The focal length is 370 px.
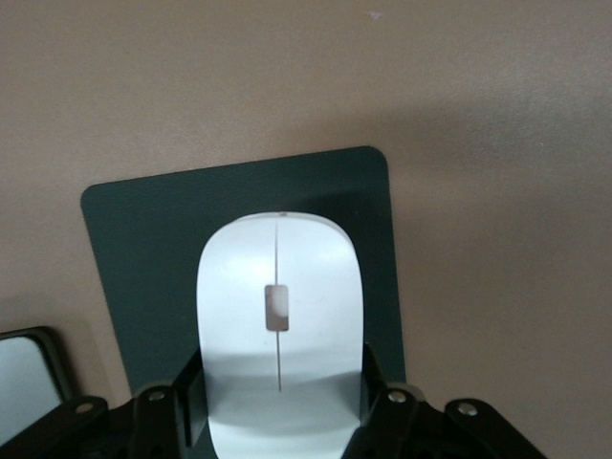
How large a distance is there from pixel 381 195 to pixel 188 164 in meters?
0.10

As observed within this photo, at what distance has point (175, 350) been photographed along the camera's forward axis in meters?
0.21

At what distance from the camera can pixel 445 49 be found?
175mm

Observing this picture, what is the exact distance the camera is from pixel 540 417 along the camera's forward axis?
0.706ft

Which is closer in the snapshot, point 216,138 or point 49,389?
point 216,138

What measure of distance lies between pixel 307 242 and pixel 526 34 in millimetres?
150

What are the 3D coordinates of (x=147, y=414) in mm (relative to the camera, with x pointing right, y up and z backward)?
(-45, -51, -103)

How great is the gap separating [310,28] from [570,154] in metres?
0.14

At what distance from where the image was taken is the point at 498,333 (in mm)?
205

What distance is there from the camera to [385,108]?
0.598 ft

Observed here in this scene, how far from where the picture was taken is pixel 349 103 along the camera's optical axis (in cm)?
18.2

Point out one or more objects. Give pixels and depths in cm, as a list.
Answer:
- white mouse [277,316]: 12.5 cm

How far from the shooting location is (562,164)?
0.18 meters

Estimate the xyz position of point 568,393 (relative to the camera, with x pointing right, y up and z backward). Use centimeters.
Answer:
(14.9, -9.2, -21.1)

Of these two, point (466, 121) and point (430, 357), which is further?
point (430, 357)

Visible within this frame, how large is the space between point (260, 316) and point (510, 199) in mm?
143

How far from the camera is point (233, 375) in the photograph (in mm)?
131

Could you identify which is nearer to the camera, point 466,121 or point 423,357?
point 466,121
